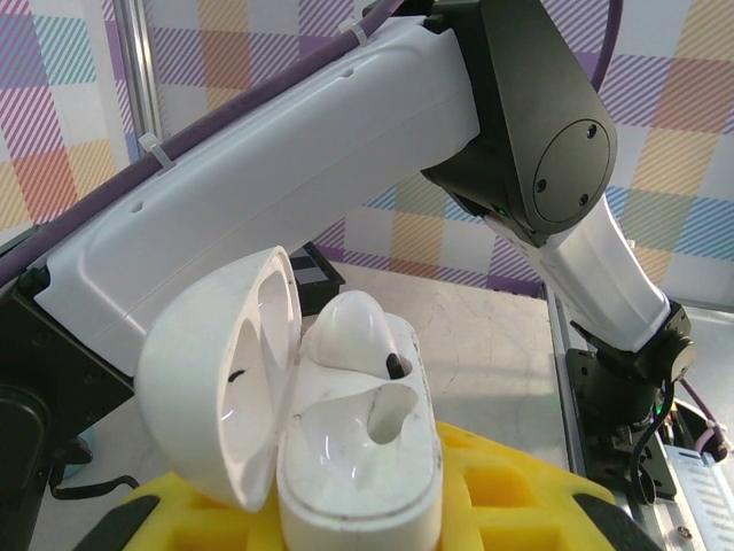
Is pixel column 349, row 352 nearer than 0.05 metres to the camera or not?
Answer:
No
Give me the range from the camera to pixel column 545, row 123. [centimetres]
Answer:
Around 18.6 centimetres
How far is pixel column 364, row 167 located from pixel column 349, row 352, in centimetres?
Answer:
Around 12.0 centimetres
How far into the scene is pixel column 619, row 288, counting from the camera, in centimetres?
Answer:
Around 31.7 centimetres
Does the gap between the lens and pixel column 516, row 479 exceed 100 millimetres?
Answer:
No
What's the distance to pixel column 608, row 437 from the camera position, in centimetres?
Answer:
Around 42.9 centimetres
